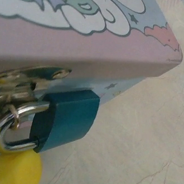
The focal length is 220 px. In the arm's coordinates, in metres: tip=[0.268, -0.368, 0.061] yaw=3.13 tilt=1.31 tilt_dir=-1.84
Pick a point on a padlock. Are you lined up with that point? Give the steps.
Padlock: at (66, 120)
Where the gripper would land if it went straight down: (64, 182)
Gap right in the picture: about -0.029 m
Gap up in the picture: about 0.006 m
Picture right, in the arm's axes = (cos(yaw), sin(yaw)) = (cos(3.13), sin(3.13)) = (-1.000, 0.012)
Picture up, in the arm's axes = (-sin(yaw), cos(yaw)) = (-0.012, -1.000)
Move = gap right * picture right + gap up * picture up = -0.029 * (-1.000, 0.012) + 0.006 * (-0.012, -1.000) = (0.029, -0.006) m
New position = tip + move = (0.268, -0.368) + (0.029, -0.006) = (0.297, -0.374) m
Distance to move = sqrt(0.029^2 + (-0.006)^2) = 0.030 m
Lined up (within 0.02 m)? 0.030 >= 0.02, so no
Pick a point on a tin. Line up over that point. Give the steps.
Tin: at (83, 47)
Where the gripper would land if it went straight down: (64, 182)
Gap right in the picture: about -0.042 m (measured parallel to the ground, though from here the point appears right of the landing spot)
Gap up in the picture: about 0.013 m
Picture right, in the arm's axes = (cos(yaw), sin(yaw)) = (cos(3.13), sin(3.13)) = (-1.000, 0.012)
Picture up, in the arm's axes = (-sin(yaw), cos(yaw)) = (-0.012, -1.000)
Move = gap right * picture right + gap up * picture up = -0.042 * (-1.000, 0.012) + 0.013 * (-0.012, -1.000) = (0.042, -0.014) m
New position = tip + move = (0.268, -0.368) + (0.042, -0.014) = (0.310, -0.382) m
Distance to move = sqrt(0.042^2 + (-0.014)^2) = 0.044 m
Lined up before moving (within 0.02 m)? 0.044 >= 0.02, so no
